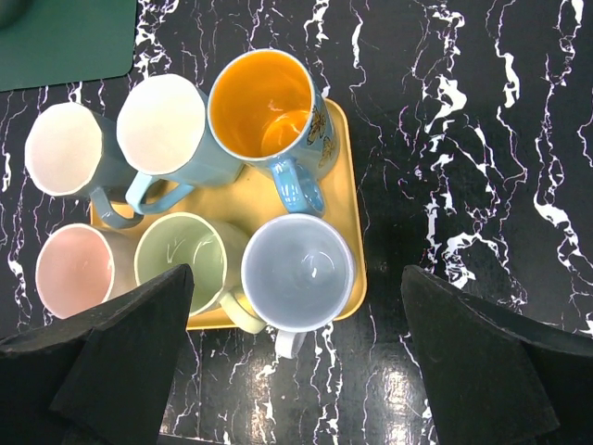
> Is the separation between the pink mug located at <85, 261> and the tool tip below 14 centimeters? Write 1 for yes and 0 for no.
0
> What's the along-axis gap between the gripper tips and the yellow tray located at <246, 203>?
about 18.5 centimeters
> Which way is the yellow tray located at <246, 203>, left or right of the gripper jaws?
left
